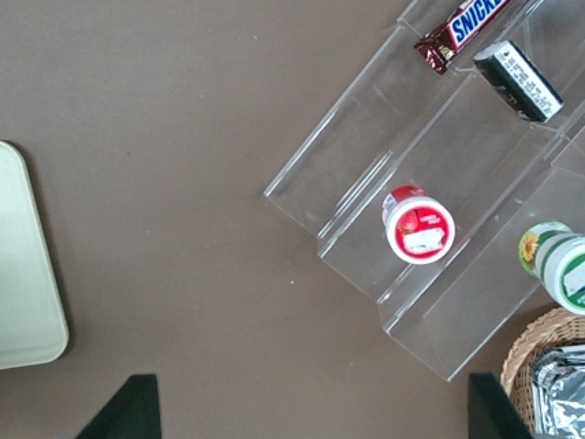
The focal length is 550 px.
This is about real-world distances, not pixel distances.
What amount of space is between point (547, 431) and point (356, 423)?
8.63 inches

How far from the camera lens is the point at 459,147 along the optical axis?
583mm

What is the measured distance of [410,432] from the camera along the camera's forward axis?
26.30 inches

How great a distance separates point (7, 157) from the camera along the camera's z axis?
621mm

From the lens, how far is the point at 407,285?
0.527 metres

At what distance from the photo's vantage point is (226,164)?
2.006ft

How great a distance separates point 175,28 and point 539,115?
14.92 inches

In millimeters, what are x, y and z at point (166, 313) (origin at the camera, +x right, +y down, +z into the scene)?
(-145, 109, 657)

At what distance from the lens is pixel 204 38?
22.84 inches

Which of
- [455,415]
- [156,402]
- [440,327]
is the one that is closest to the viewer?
[156,402]

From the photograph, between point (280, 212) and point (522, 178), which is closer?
point (522, 178)

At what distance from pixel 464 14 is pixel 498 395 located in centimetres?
43.1

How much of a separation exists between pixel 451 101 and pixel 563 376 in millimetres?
328

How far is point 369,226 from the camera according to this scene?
23.24 inches

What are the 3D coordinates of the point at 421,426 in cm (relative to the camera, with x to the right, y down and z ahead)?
(15.8, 25.3, 66.6)

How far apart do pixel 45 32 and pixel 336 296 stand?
1.386ft

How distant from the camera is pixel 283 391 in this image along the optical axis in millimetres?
666

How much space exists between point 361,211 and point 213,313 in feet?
0.700

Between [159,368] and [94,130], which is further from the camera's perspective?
[159,368]

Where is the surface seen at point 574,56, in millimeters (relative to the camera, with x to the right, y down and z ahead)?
(301, -174, 545)

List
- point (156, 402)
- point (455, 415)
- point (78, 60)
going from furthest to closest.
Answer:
point (455, 415) > point (78, 60) > point (156, 402)

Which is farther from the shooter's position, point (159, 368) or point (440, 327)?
point (159, 368)

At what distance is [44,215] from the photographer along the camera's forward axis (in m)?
0.639
